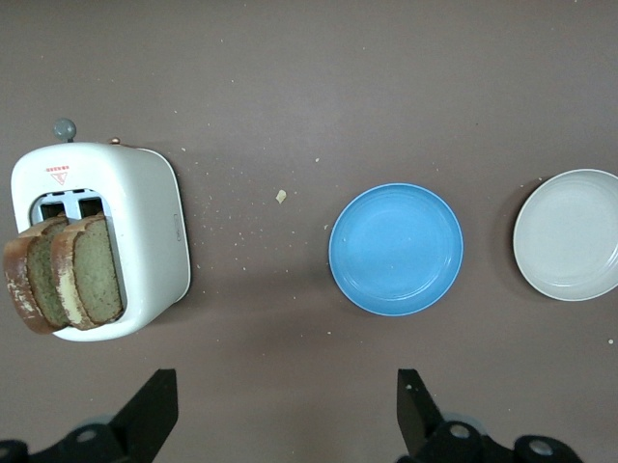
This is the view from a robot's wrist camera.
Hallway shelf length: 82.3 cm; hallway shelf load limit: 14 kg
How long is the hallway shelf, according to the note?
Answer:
82.3 cm
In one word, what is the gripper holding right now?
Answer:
Nothing
Where along the depth axis is the toaster at 146,232, counting from the camera?
Answer:
Around 42.7 cm.
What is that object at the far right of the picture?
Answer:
It is a round white plate.
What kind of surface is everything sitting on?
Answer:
A plain grey-brown tabletop with crumbs
